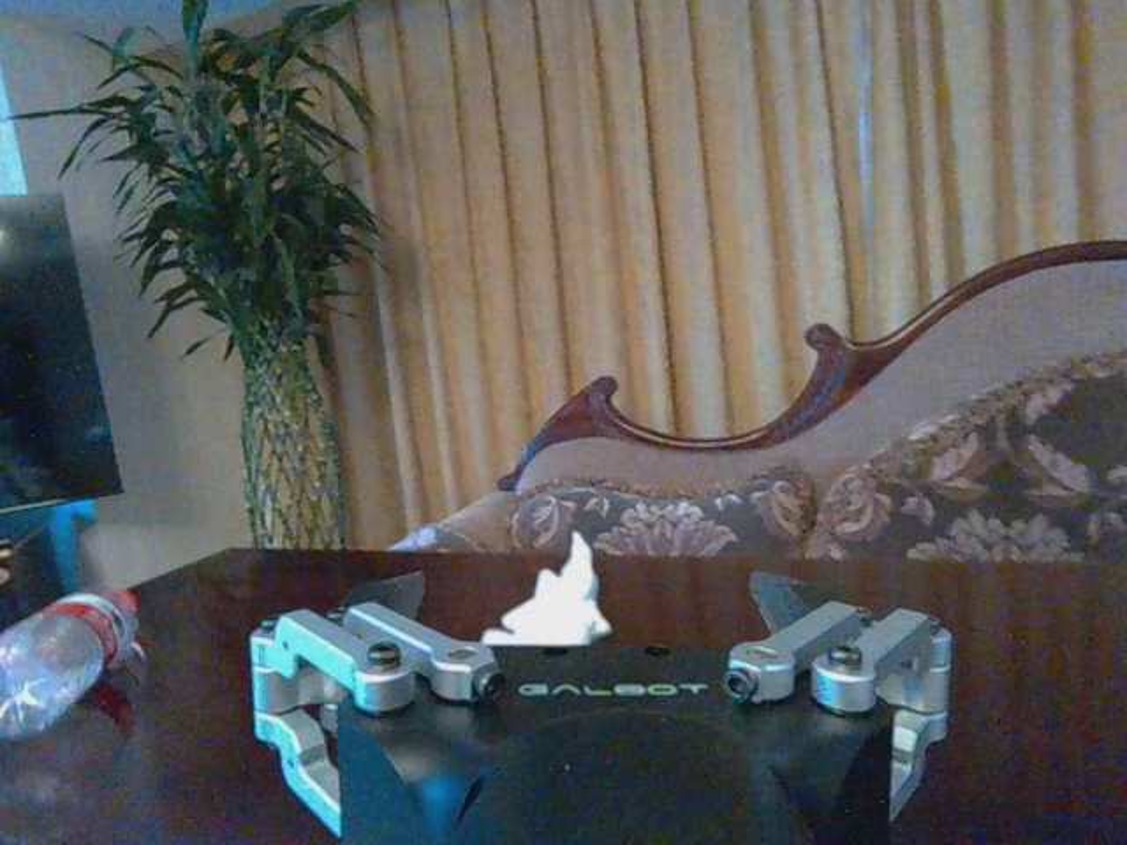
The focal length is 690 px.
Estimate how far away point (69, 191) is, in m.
2.369
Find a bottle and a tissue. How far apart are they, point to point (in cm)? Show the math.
Bottle: pixel (57, 653), depth ~ 44.0 cm
Tissue: pixel (559, 604), depth ~ 46.1 cm
Offset across the image ~ 32.5 cm
Depth offset = 46.1 - 44.0 = 2.1 cm
Straight-line distance = sqrt(offset across the image**2 + depth offset**2) = sqrt(32.5**2 + 2.1**2) = 32.6 cm
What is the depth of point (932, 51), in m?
1.917
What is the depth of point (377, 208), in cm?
264.8
